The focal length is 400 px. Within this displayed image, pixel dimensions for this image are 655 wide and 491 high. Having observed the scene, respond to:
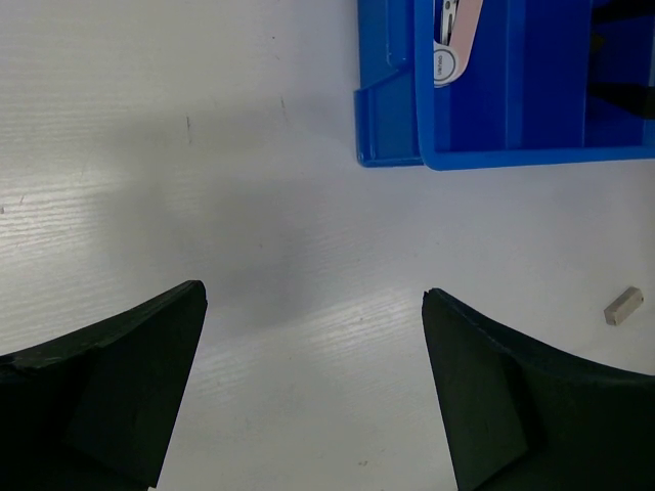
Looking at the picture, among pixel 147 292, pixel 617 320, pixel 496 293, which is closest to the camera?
pixel 147 292

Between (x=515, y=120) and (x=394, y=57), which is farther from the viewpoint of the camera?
(x=515, y=120)

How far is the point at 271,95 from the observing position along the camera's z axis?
26.8 centimetres

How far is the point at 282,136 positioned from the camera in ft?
0.902

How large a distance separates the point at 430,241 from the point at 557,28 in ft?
0.644

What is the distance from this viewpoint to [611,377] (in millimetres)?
63

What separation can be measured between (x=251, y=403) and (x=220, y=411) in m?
0.022

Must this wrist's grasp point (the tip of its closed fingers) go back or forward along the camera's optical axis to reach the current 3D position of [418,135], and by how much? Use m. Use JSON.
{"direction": "forward", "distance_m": 0.073}

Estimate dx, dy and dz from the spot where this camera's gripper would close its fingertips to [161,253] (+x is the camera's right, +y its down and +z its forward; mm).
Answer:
(-99, -14, 103)

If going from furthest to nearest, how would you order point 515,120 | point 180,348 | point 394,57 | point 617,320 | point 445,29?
point 617,320, point 515,120, point 445,29, point 394,57, point 180,348

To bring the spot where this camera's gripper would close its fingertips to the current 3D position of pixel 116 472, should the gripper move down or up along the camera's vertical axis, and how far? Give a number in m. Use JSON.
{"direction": "down", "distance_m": 0.034}

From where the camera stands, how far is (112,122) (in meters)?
0.231

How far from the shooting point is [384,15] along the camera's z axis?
0.811 feet

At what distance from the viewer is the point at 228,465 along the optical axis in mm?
292

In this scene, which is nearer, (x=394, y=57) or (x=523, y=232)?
(x=394, y=57)

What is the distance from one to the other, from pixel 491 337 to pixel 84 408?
0.289ft

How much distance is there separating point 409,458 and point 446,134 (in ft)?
0.954

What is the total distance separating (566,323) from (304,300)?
1.025 feet

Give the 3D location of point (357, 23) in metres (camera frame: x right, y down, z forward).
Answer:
(0.022, -0.162, 0.286)

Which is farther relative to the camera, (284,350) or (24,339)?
(284,350)

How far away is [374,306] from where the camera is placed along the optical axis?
32.6 centimetres

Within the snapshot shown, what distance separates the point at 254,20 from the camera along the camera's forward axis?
0.257 m

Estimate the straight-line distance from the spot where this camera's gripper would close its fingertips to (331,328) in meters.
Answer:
0.168

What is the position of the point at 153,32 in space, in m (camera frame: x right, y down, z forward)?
(-0.103, -0.128, 0.234)

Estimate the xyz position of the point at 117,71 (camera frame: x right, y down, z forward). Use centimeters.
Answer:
(-12.1, -10.3, 22.9)

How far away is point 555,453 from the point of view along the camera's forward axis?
6.4 centimetres

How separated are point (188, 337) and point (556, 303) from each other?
40.9 centimetres
